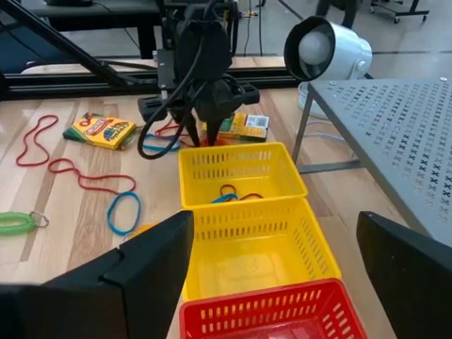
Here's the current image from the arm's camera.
the red basket at [304, 310] horizontal side vs hand - right
gap fingertips the yellow basket at [260, 246] - 284 millimeters
Cam-frame gripper up/down to face the red basket at [304, 310] - down
